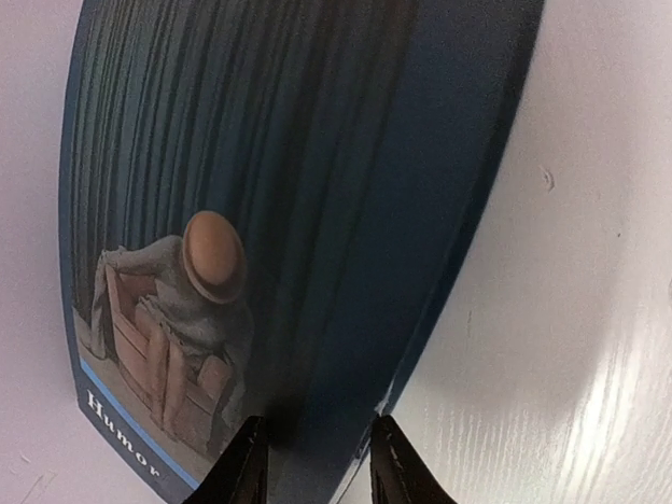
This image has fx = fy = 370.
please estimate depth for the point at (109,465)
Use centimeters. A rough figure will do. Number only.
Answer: 21
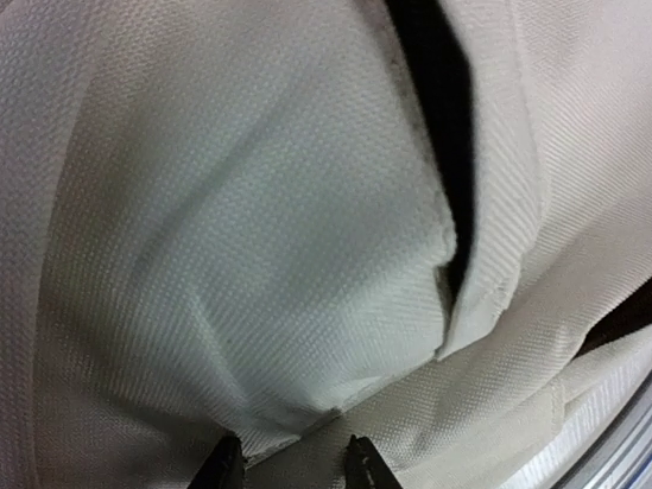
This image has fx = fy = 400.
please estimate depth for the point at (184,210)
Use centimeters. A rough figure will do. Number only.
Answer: 7
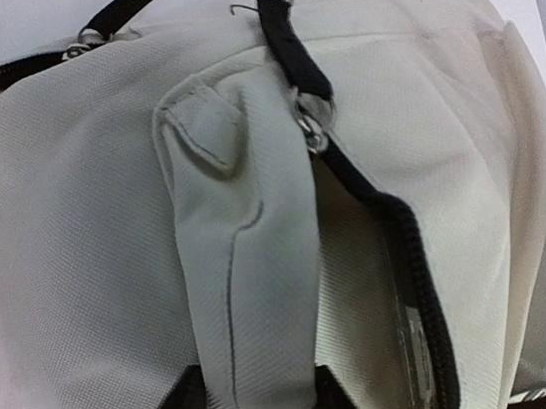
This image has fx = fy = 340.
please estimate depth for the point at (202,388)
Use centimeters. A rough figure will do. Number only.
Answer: 8
